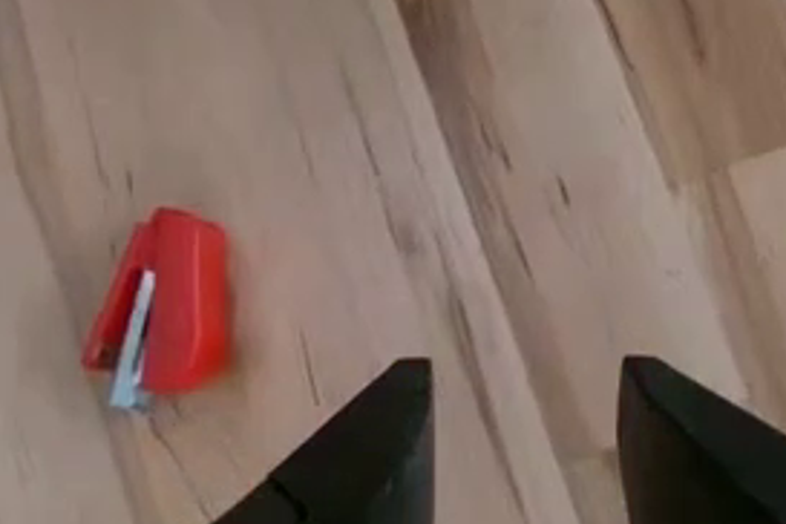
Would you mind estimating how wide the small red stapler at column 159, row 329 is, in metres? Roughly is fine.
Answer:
0.03 metres
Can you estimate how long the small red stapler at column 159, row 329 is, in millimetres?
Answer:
39 millimetres
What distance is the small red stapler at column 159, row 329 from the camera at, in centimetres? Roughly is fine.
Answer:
20 centimetres
